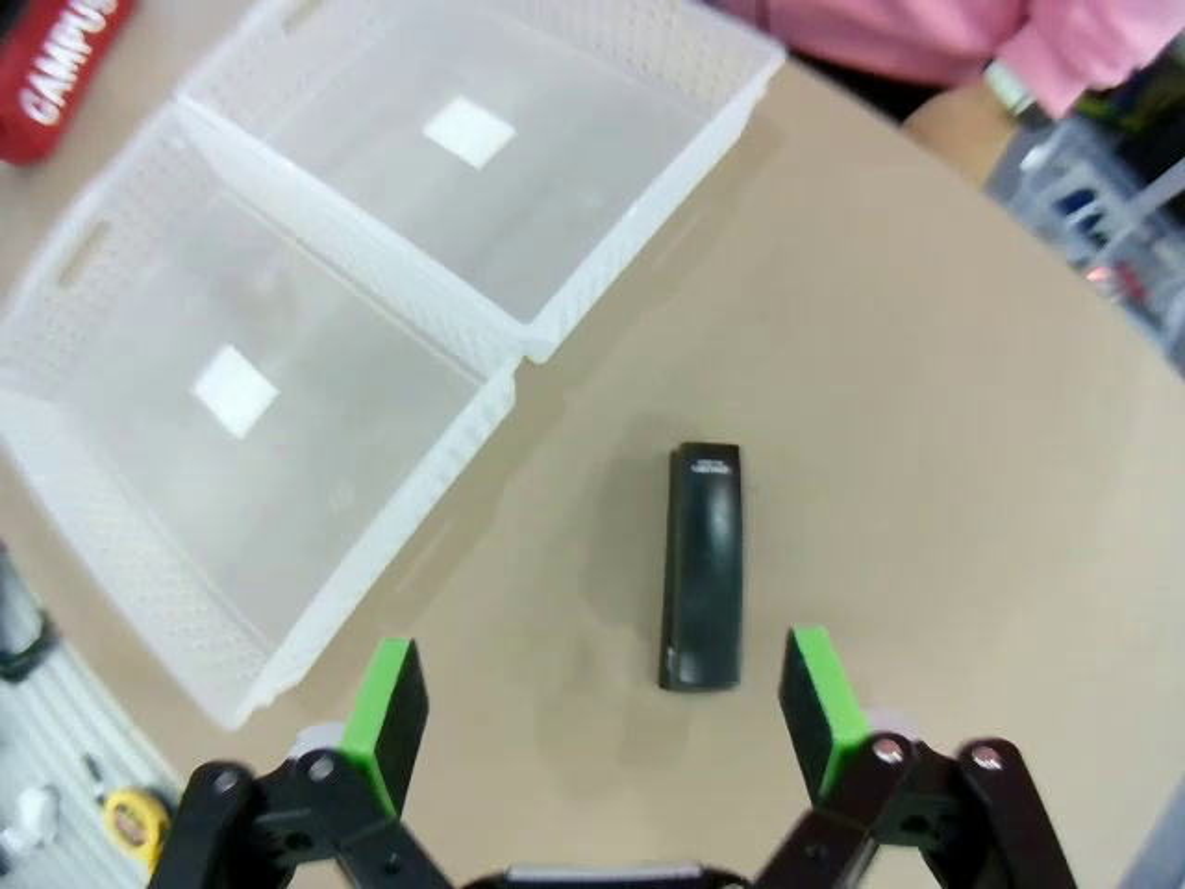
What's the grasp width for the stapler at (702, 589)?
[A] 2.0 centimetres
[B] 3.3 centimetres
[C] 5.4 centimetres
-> B
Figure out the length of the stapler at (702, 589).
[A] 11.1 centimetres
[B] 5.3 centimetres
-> A
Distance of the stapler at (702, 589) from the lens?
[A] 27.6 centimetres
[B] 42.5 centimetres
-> A
